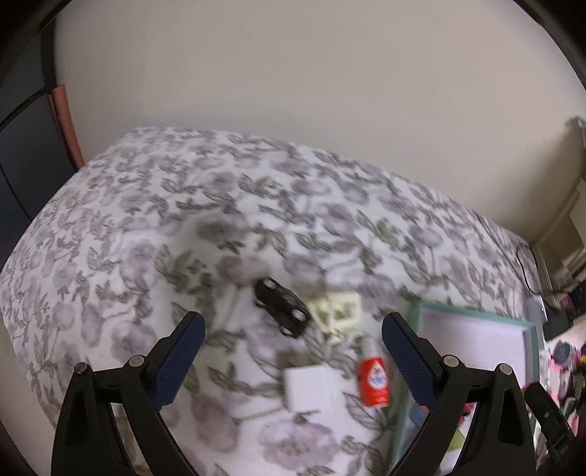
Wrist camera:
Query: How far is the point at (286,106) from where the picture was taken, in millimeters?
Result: 416
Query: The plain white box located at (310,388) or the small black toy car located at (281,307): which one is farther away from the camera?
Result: small black toy car
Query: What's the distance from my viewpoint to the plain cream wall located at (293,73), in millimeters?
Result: 358
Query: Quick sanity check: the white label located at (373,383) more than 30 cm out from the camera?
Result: No.
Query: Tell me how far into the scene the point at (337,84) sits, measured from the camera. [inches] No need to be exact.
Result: 14
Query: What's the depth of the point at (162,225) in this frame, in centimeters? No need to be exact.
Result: 30
